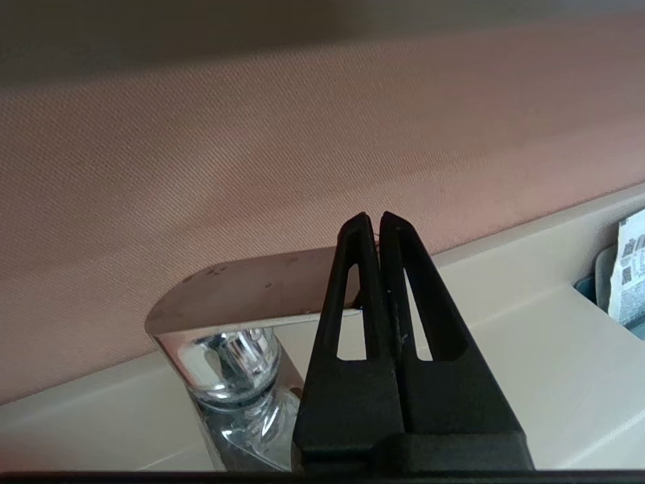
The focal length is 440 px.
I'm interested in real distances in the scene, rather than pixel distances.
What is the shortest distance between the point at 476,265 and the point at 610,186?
0.145m

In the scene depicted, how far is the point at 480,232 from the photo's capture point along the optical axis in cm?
32.6

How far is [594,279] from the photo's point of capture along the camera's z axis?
0.376 meters

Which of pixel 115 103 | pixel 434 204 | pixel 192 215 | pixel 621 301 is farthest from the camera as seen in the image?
pixel 621 301

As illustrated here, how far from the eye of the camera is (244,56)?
20.5 cm

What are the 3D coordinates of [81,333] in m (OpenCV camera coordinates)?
(-0.132, 0.050, 0.242)

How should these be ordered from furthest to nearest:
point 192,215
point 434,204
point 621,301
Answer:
1. point 621,301
2. point 434,204
3. point 192,215

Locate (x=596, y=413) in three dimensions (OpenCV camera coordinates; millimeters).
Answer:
(195, 122, 301)

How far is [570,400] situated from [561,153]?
0.180 meters

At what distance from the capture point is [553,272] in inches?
14.05

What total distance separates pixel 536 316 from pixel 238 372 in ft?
0.920

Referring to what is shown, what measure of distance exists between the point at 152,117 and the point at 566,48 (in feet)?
0.830

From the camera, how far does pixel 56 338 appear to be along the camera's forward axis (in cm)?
23.7

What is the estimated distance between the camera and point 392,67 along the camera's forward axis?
0.777 feet

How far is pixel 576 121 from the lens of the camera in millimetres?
306

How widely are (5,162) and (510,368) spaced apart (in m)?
0.340

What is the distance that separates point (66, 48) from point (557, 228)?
12.81 inches

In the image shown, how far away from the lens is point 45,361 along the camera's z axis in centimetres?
24.1

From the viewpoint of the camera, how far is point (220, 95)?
0.209 m

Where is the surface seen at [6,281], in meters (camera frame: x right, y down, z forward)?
(-0.151, 0.019, 0.212)

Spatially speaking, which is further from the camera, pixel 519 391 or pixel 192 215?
pixel 519 391

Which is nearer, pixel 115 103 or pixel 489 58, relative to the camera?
pixel 115 103

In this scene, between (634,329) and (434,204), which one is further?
(634,329)
